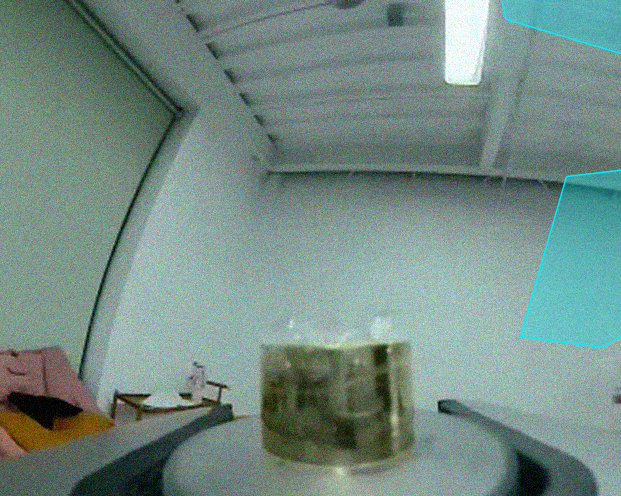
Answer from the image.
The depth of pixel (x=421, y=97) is six feet.
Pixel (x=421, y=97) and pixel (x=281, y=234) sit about five feet from each other.
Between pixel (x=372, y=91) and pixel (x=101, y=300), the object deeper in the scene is pixel (x=372, y=91).
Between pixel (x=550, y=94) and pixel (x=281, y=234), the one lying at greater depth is pixel (x=281, y=234).
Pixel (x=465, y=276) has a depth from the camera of seven feet.
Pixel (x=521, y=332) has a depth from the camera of six feet.
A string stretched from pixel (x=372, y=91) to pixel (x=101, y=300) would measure eight feet.
